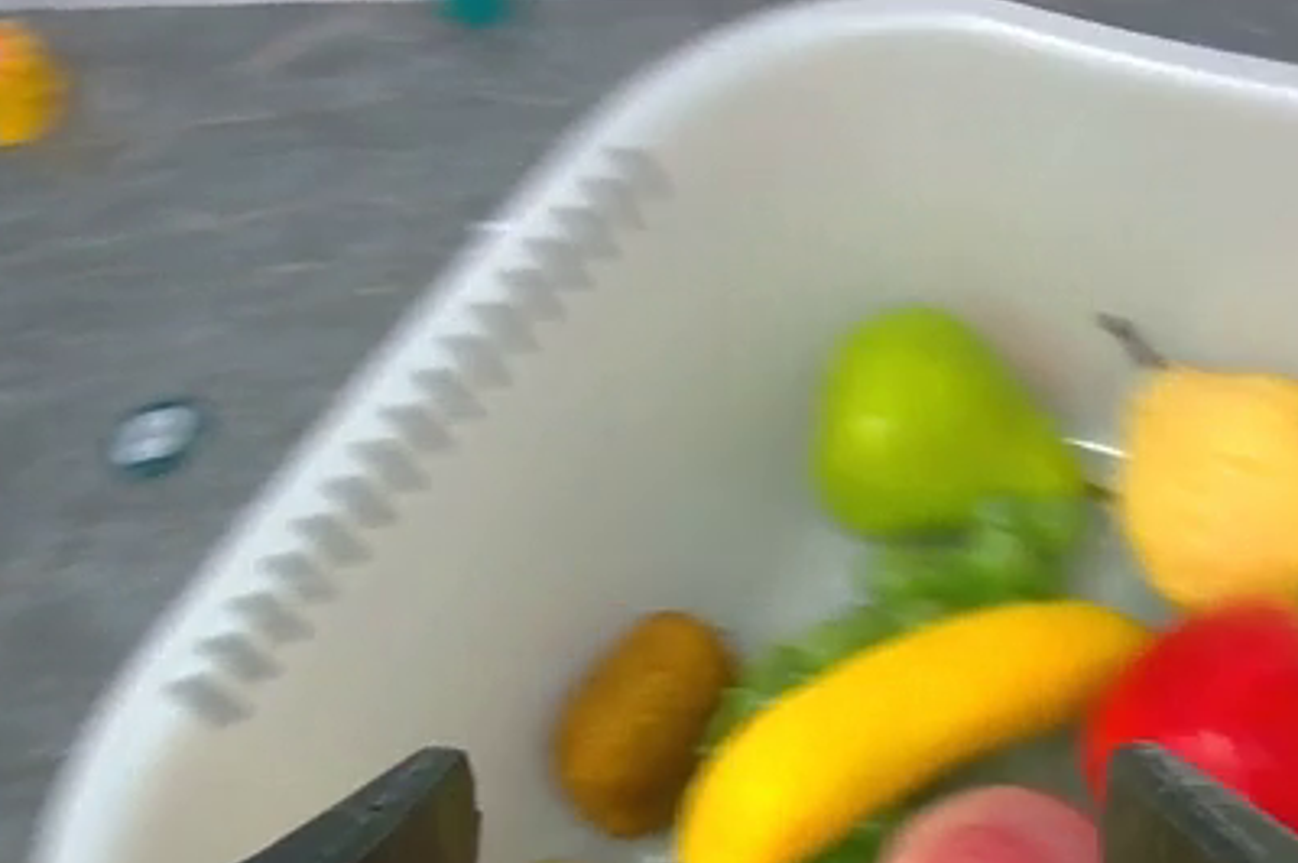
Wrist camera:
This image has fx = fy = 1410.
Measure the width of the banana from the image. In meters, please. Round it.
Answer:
0.04
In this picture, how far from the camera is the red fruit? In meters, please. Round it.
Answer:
0.32
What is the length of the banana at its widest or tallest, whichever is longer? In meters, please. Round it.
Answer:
0.13
